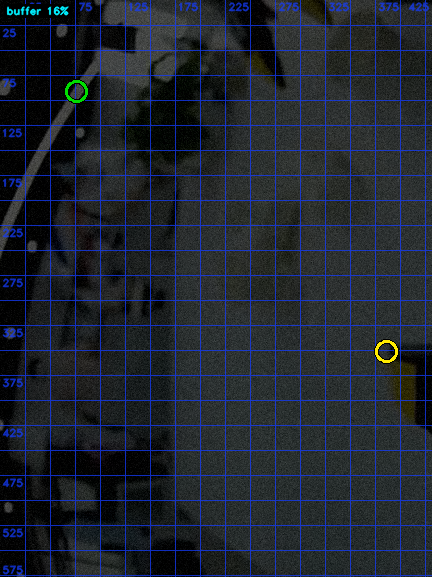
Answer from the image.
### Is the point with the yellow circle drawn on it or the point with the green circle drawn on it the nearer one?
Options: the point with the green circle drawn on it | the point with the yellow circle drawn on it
the point with the yellow circle drawn on it

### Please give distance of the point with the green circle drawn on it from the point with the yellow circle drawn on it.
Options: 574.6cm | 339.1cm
574.6cm

